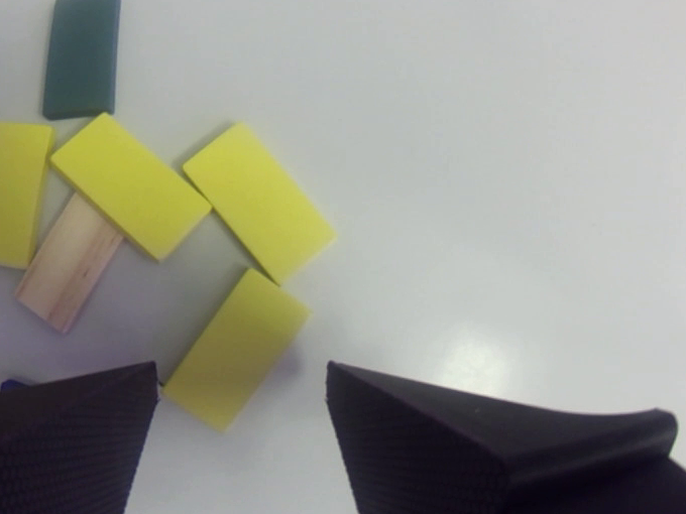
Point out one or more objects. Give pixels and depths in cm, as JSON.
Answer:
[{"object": "dark green brick", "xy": [81, 54], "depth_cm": 10.8}, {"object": "yellow brick", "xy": [245, 331], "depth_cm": 11.9}, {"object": "bare brick", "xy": [68, 262], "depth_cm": 10.7}, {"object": "yellow bricks", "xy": [128, 186], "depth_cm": 10.9}]

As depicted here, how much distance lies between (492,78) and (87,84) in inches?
5.15

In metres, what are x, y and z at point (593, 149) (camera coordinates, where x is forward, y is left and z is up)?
(0.159, -0.101, 0.041)

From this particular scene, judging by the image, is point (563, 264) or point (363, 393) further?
point (563, 264)

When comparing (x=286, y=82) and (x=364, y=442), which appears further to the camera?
(x=286, y=82)

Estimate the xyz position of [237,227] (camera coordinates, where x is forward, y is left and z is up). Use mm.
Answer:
(118, 27, 8)

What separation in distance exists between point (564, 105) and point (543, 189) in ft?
0.123

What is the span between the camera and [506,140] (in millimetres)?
148

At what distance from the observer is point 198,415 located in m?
0.115

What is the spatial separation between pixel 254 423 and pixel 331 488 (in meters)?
0.033

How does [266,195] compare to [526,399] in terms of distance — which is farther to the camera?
[526,399]

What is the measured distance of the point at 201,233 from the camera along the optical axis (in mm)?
121

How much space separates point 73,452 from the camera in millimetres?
66

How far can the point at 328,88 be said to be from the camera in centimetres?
13.2

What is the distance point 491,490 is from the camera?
0.057 meters

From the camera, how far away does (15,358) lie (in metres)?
0.106

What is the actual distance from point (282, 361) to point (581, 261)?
4.44 inches

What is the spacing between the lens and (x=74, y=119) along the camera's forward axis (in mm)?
111
